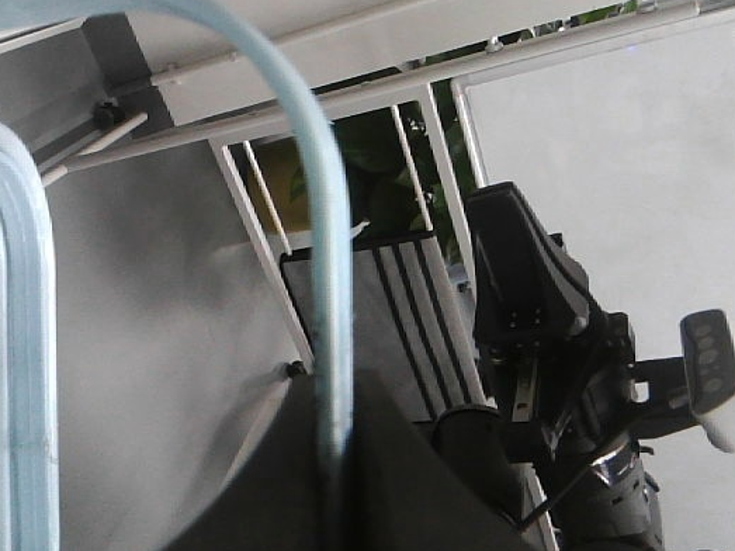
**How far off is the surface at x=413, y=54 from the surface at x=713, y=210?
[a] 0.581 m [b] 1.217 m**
a

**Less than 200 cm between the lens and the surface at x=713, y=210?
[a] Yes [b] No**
a

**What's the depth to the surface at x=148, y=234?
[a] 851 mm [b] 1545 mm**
b

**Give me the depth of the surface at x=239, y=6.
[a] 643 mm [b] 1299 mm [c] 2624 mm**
b

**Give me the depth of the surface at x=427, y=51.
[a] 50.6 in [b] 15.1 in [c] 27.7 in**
a

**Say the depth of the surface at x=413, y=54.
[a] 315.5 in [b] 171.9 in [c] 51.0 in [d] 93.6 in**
c

